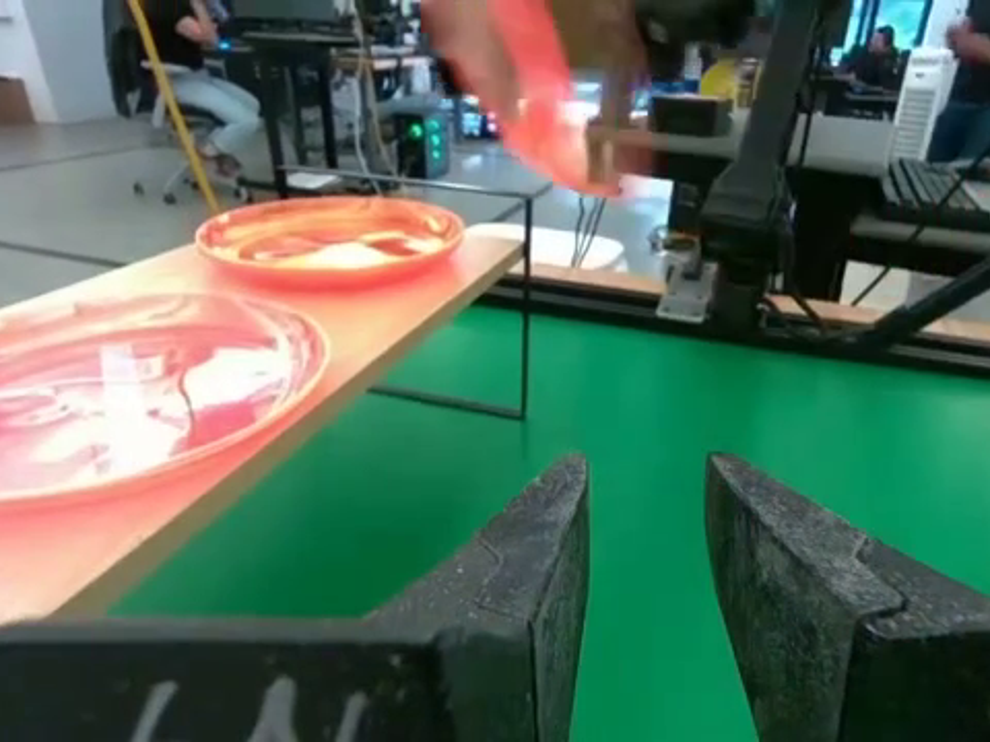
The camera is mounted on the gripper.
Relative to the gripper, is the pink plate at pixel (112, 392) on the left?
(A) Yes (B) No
(A)
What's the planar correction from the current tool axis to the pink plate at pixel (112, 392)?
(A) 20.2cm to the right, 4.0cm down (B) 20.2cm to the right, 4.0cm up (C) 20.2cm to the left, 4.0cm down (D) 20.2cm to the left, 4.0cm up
(C)
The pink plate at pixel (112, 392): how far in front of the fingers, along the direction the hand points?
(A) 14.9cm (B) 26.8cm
(A)
